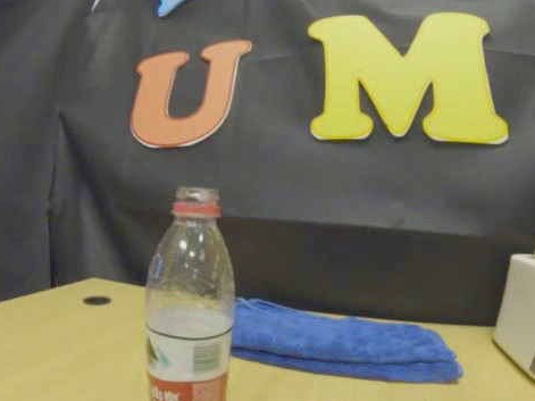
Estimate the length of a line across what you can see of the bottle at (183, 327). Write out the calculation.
Real size ≈ 5.4 cm
Opposite edges: (147, 329), (232, 326)
Size in the image = sqrt((232 - 147)^2 + (329 - 326)^2) = 85 px
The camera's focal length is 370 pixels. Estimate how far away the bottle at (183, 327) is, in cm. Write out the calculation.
Distance = focal length * real size / size in the image = 370 * 5.4 / 85 = 23.5 cm
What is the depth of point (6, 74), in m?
0.74
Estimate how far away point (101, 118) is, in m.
0.83
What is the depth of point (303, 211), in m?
0.63
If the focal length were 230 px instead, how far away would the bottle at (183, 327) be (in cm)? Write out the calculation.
Distance = focal length * real size / size in the image = 230 * 5.4 / 85 = 14.6 cm
